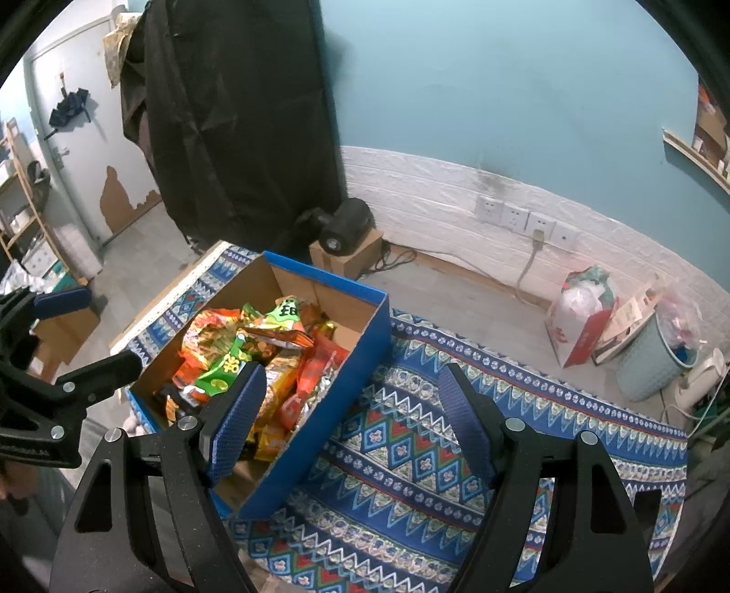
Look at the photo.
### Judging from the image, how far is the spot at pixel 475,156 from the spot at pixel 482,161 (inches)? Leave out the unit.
1.0

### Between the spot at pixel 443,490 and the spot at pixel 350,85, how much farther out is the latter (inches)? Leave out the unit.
17.9

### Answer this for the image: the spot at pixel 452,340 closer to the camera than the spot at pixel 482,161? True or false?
True.

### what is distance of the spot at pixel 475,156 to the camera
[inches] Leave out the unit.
26.8

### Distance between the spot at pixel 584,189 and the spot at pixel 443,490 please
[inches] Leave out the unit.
30.5

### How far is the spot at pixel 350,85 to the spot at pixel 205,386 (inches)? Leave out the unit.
35.5

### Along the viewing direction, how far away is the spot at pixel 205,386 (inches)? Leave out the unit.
11.6

